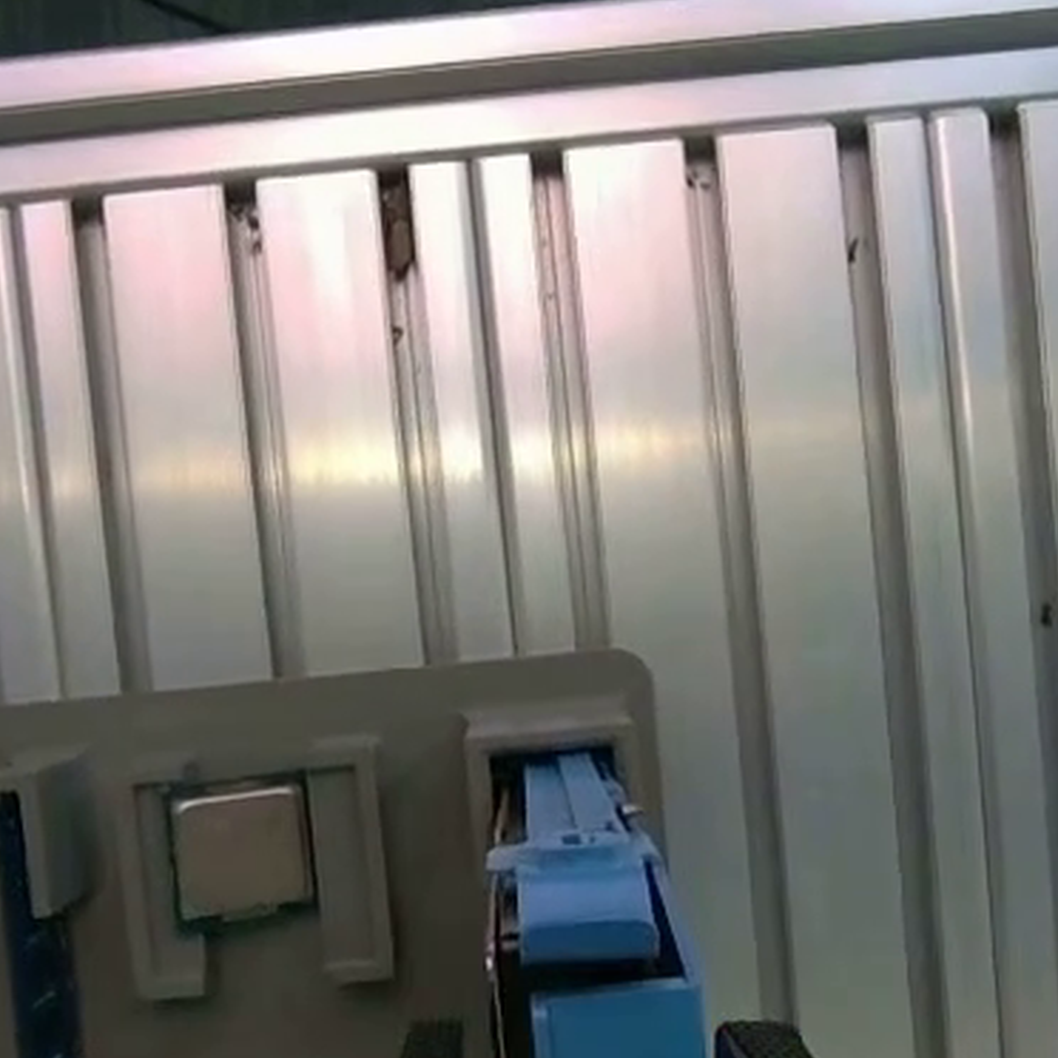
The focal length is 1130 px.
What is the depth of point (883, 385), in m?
0.30
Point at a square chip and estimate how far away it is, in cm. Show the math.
Pixel: (240, 851)
Endpoints: (175, 859), (308, 846)
Apparent size = √((308 − 175)² + (859 − 846)²) = 134 px
True size ≈ 3.2 cm
Distance = focal length × true size ÷ apparent size = 1130 × 3.2 ÷ 134 = 27.0 cm
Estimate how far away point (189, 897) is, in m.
0.28
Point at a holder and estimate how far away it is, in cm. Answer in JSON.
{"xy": [305, 752], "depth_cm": 28.1}
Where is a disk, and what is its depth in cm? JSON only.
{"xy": [601, 996], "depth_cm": 13.6}
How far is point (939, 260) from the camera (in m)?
0.29
